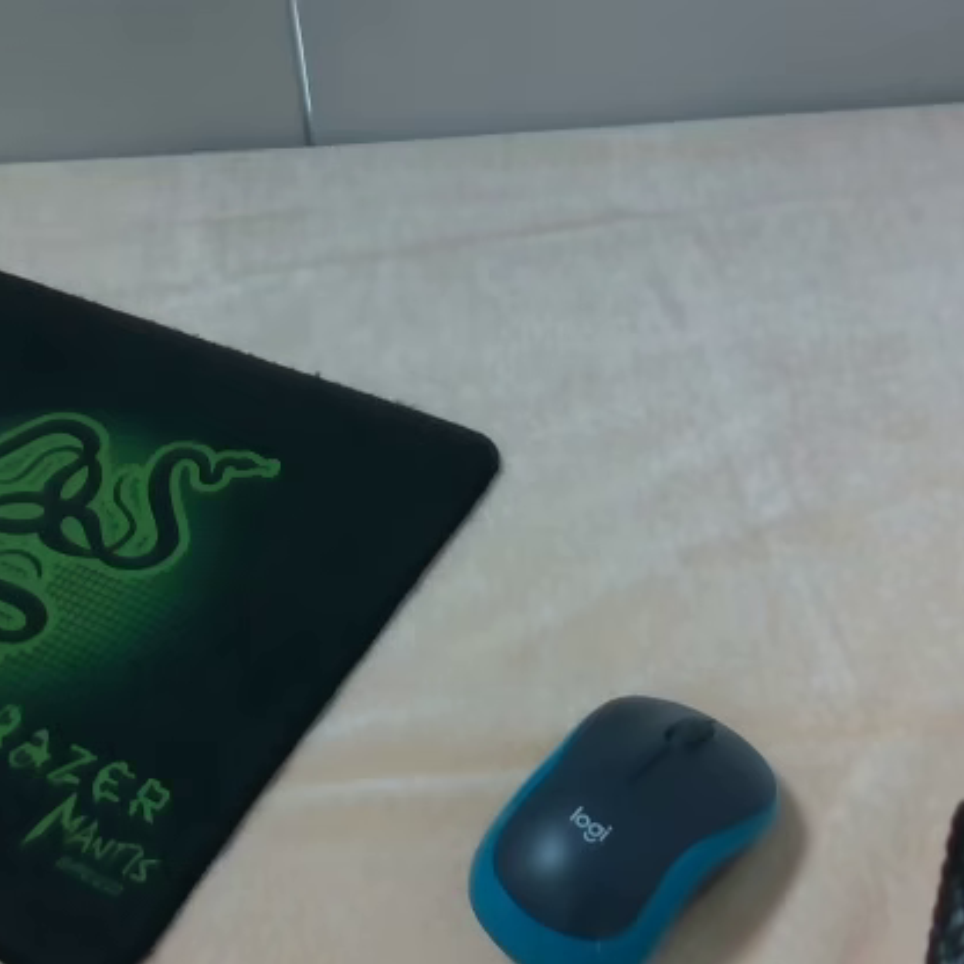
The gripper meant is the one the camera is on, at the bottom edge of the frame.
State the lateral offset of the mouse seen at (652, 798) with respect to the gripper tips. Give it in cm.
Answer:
right by 8.1 cm
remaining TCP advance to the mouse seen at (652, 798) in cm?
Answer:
22.3 cm
